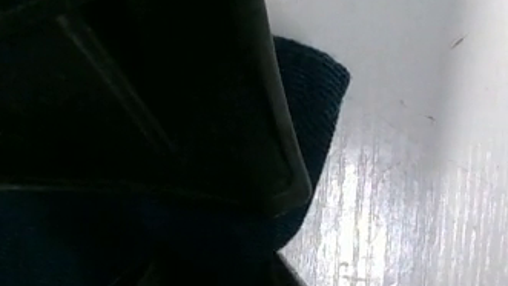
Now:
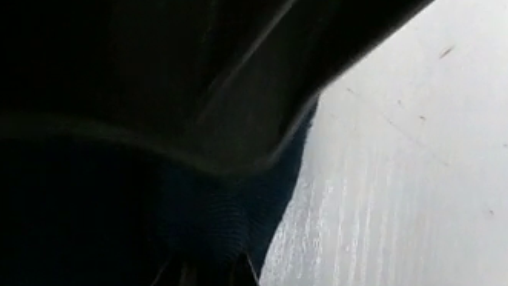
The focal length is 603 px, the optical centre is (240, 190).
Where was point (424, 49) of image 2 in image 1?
[430, 42]
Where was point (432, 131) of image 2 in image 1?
[444, 132]
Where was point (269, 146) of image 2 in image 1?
moved
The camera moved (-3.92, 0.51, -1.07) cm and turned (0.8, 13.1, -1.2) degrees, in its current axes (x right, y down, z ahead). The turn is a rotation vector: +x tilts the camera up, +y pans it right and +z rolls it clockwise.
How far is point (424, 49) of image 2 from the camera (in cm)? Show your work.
Match in image 1: (430, 42)
Lens distortion: small
Corrected for the turn = (430, 42) rotated by (-0.8, -13.1, 1.2) degrees = (289, 60)
Shift in x = 289 - 424 = -135 px
Pixels from centre = 289 - 240 = 49 px
Depth = (focal length × move right - pixels from centre × move ahead) / shift = (603 × (-3.92) - 49 × (-1.07)) / (-135) = (-2363.76 - (-52.43)) / (-135) = -2311.33 / (-135) = 17.1 cm
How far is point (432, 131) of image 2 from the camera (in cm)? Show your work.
Match in image 1: (444, 132)
Lens distortion: small
Corrected for the turn = (444, 132) rotated by (-0.8, -13.1, 1.2) degrees = (300, 146)
Shift in x = 300 - 432 = -132 px
Pixels from centre = 300 - 240 = 60 px
Depth = (focal length × move right - pixels from centre × move ahead) / shift = (603 × (-3.92) - 60 × (-1.07)) / (-132) = (-2363.76 - (-64.2)) / (-132) = -2299.56 / (-132) = 17.4 cm
